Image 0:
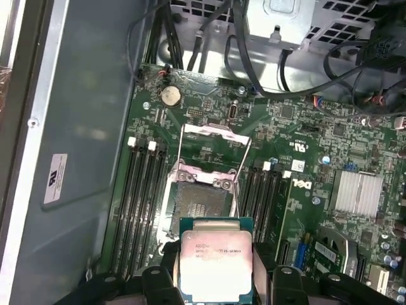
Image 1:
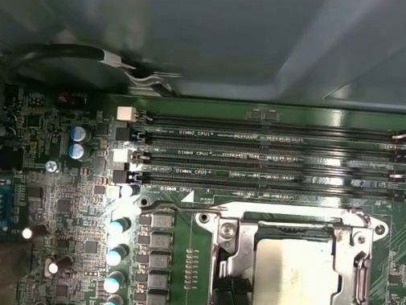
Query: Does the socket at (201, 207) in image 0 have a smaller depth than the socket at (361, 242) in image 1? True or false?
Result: false
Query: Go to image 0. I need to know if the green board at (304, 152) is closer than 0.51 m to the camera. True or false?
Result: true
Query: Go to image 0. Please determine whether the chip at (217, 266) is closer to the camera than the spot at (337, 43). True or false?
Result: true
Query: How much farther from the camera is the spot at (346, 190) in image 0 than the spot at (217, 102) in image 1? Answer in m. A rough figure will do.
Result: 0.08 m
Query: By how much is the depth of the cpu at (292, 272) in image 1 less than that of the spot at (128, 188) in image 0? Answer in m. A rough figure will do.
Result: 0.10 m
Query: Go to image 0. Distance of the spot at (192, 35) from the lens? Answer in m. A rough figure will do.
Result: about 0.28 m
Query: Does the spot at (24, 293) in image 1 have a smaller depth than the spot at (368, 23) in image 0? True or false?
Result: true
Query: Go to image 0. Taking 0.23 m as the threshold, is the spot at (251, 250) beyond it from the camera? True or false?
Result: false
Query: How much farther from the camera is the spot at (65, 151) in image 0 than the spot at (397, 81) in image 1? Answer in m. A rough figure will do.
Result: 0.03 m
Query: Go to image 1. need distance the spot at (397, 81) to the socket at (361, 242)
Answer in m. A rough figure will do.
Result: about 0.08 m
